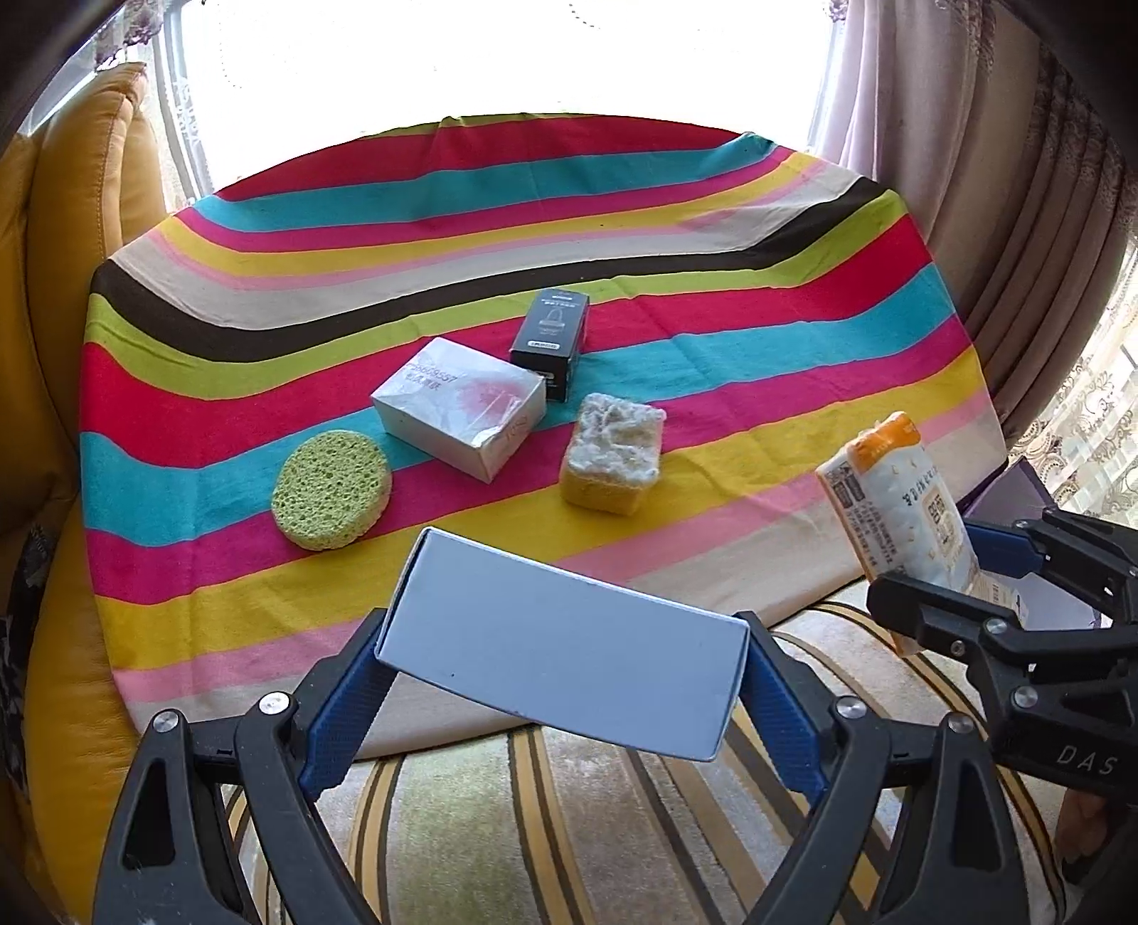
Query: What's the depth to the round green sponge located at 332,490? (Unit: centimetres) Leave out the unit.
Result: 22.9
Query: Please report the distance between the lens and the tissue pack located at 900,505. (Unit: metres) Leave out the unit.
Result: 0.100
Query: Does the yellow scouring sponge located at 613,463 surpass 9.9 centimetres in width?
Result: no
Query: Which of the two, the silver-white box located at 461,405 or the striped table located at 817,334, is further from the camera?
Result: striped table
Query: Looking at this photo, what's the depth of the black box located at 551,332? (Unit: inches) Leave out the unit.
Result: 10.7
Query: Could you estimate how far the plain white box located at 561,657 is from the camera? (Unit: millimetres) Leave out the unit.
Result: 89
